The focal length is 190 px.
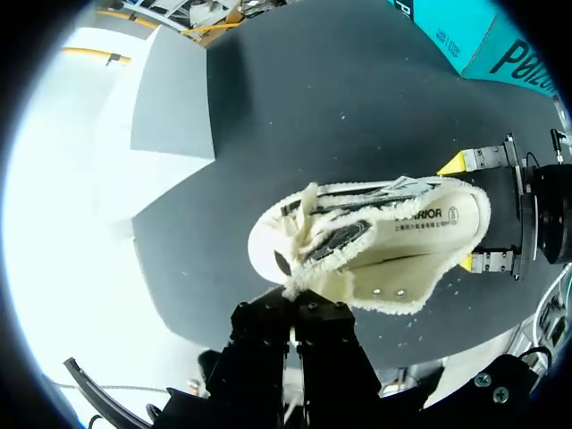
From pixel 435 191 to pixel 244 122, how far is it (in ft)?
0.800

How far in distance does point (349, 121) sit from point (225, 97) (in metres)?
0.198

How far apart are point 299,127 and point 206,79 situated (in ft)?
0.747

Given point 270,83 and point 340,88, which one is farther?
point 270,83

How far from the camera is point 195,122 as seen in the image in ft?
0.762

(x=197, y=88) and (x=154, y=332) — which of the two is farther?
(x=154, y=332)

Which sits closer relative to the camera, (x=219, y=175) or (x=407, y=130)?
(x=407, y=130)

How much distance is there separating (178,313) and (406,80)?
63.4cm

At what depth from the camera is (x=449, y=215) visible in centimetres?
13.8

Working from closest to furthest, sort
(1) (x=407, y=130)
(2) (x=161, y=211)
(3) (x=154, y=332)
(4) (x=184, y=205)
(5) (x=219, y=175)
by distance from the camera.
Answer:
1. (1) (x=407, y=130)
2. (5) (x=219, y=175)
3. (4) (x=184, y=205)
4. (2) (x=161, y=211)
5. (3) (x=154, y=332)

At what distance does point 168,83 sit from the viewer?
0.587ft

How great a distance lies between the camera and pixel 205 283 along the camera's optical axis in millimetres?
305

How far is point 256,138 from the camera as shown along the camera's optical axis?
0.230 meters

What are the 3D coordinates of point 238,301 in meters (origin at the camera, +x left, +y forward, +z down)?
(0.092, 0.281, 0.132)

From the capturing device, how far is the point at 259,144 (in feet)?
0.754

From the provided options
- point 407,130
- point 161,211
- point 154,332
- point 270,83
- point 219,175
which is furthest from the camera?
point 154,332

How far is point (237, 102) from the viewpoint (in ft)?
0.766

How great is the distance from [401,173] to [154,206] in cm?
46.5

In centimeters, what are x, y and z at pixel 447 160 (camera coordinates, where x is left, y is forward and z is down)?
(-17.2, 15.2, -6.9)

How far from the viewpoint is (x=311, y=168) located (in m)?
0.211

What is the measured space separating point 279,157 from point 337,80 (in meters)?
0.127

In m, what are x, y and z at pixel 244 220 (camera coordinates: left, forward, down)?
(0.068, 0.253, -0.002)

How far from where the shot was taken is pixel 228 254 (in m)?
0.272
